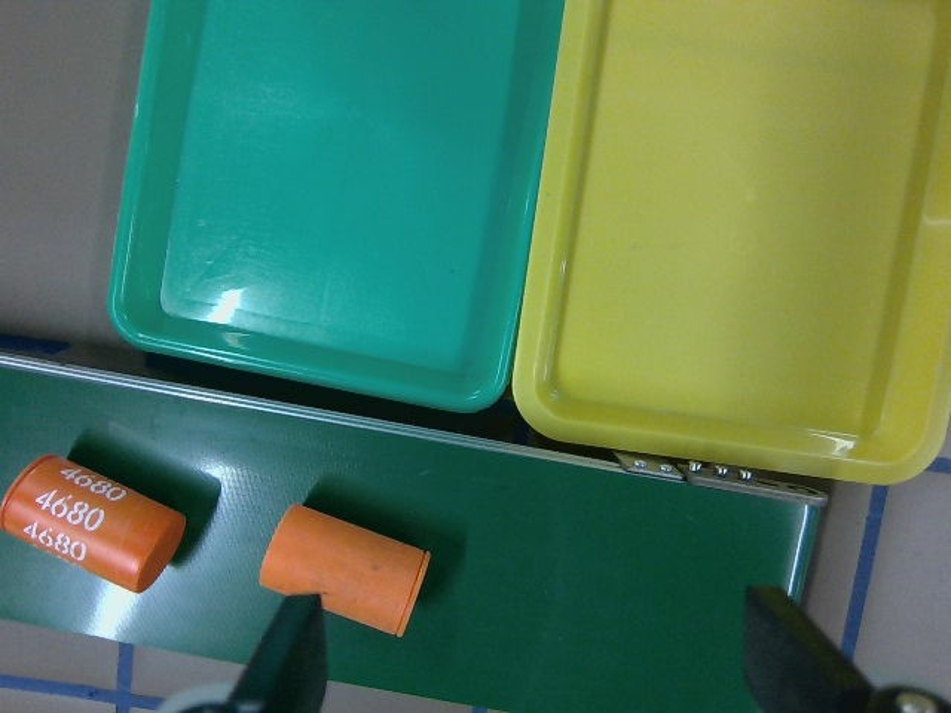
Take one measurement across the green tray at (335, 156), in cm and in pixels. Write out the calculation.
Actual span ≈ 24.5 cm
Edge pixels: (130, 150), (532, 209)
Apparent span = √((532 - 130)² + (209 - 150)²) = 406 px
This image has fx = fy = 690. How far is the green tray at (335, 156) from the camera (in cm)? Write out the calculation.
Distance from the camera = focal length × actual span / apparent span = 690 × 24.5 / 406 = 41.6 cm
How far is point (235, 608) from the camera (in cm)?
39.6
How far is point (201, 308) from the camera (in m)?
0.444
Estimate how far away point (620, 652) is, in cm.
39.0
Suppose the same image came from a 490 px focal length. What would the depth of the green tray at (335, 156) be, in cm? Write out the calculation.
Distance from the camera = focal length × actual span / apparent span = 490 × 24.5 / 406 = 29.6 cm
